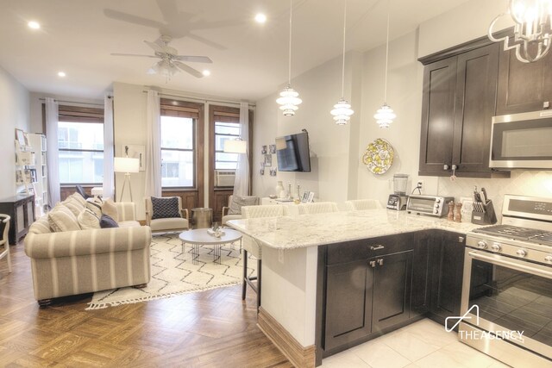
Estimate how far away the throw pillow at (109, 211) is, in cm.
493.8
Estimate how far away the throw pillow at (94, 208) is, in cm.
462.9
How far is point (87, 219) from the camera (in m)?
3.495
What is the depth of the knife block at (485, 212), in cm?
278.3
